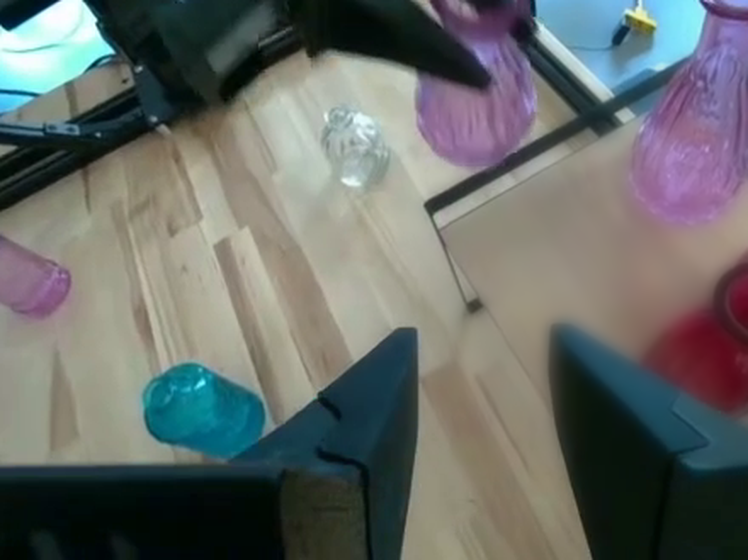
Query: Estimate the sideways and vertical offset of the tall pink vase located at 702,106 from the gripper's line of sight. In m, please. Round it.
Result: 0.13 m right; 0.03 m up.
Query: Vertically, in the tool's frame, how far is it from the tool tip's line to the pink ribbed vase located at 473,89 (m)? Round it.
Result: 0.04 m up.
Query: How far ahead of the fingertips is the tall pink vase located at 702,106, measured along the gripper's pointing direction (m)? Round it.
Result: About 0.19 m.
